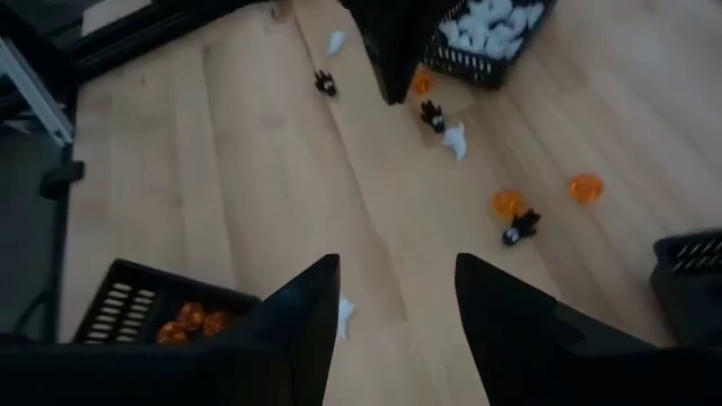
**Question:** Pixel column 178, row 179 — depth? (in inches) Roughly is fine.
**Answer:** 16 inches.

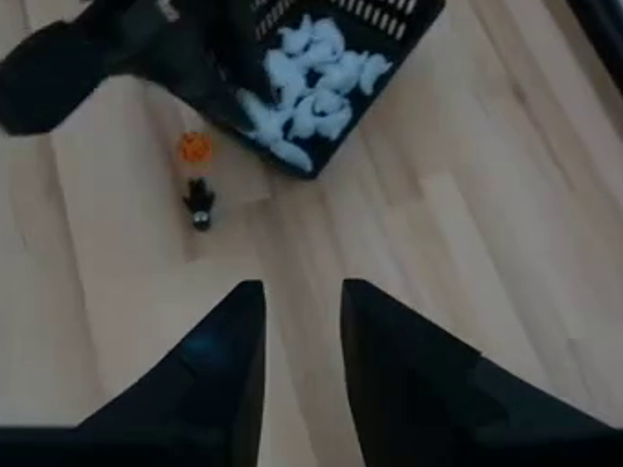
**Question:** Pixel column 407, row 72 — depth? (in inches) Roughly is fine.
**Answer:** 17 inches.

